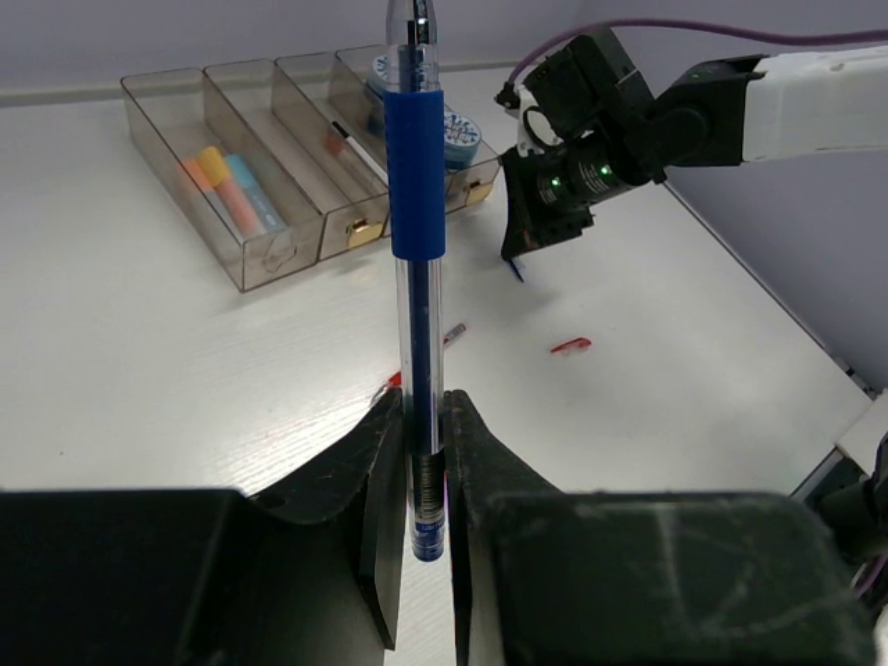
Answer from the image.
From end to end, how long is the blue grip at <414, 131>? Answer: It measures roughly 2.8 centimetres.
